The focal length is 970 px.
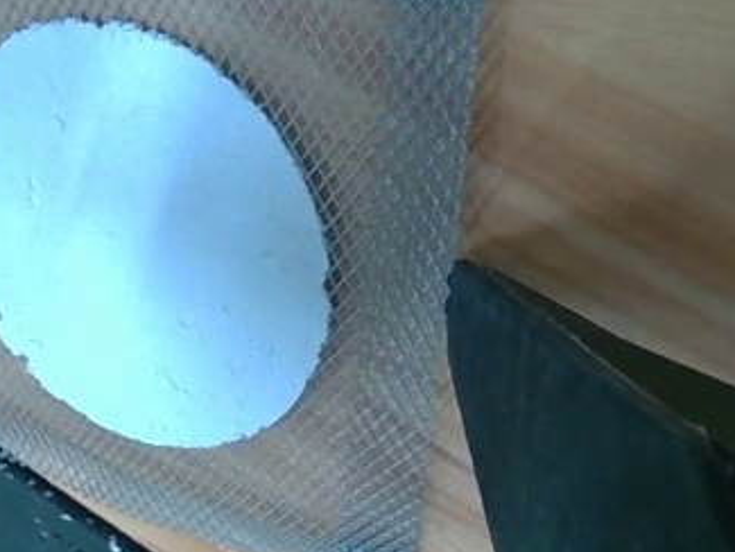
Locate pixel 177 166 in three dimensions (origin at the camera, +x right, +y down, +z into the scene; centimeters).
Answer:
(-3.2, -1.9, 16.2)

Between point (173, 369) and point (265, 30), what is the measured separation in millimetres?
70

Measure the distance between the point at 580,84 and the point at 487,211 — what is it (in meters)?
0.024

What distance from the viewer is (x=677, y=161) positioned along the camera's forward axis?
0.139 meters

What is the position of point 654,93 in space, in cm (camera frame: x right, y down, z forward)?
(3.7, -2.4, 13.5)

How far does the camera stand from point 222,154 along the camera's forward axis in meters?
0.159

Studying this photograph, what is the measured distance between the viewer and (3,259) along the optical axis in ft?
0.612

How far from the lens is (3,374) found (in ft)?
0.667

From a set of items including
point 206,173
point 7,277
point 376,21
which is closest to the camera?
point 376,21

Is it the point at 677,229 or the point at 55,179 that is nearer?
the point at 677,229

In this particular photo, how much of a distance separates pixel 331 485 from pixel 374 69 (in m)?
0.081

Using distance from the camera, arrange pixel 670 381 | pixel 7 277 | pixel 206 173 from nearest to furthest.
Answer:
pixel 670 381
pixel 206 173
pixel 7 277

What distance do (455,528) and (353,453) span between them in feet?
0.070

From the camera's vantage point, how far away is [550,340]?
0.116 m

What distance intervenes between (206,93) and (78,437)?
89 millimetres

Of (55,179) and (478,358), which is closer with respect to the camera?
(478,358)

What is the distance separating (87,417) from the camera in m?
0.200

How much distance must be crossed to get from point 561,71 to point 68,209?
0.091 m

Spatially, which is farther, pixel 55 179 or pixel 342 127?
pixel 55 179

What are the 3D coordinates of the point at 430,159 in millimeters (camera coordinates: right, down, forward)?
(9, -18, 149)

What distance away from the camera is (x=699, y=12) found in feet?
0.423

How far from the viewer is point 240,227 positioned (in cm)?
16.4

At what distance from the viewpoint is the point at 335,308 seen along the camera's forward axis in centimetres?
16.8
